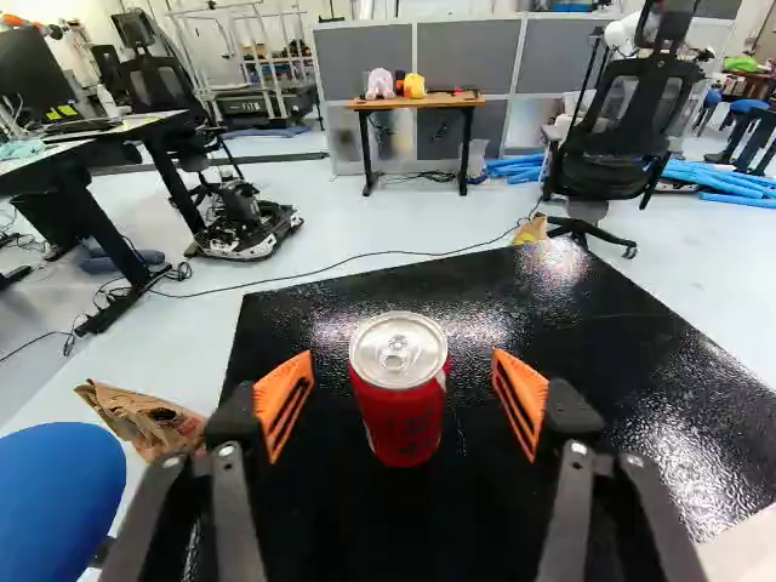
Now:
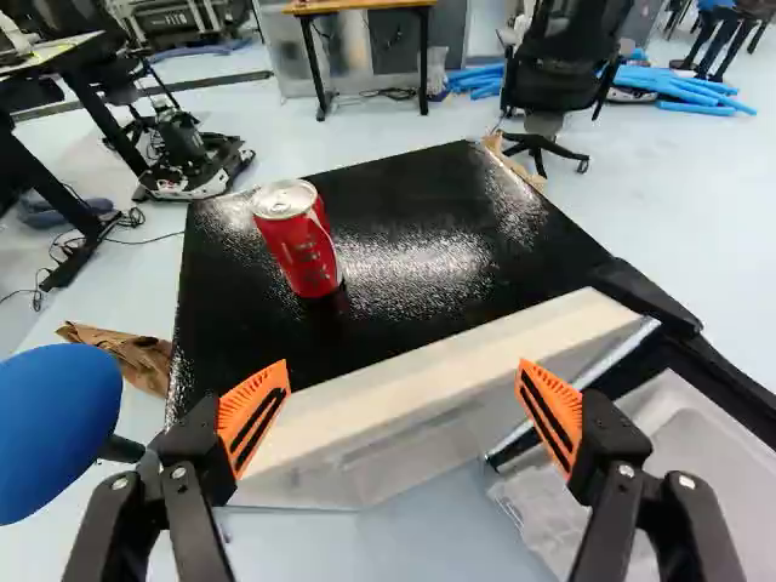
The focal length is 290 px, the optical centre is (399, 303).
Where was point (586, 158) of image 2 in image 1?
[633, 244]
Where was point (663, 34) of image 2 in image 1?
[693, 131]
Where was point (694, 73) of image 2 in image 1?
[732, 167]
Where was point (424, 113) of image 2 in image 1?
[463, 194]
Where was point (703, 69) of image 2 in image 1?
[743, 164]
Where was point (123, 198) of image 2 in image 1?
[175, 252]
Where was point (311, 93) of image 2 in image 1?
[359, 173]
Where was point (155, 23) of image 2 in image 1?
[233, 108]
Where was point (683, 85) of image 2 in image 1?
[723, 178]
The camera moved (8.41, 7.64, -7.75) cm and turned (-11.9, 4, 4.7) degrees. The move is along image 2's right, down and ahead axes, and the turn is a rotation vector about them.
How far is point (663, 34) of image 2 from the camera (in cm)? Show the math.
Match in image 1: (693, 131)
Lens distortion: too large to triangulate
Estimated depth ≈ 363.0 cm
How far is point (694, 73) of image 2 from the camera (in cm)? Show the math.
Match in image 1: (732, 167)
Lens distortion: too large to triangulate
Estimated depth ≈ 238.6 cm
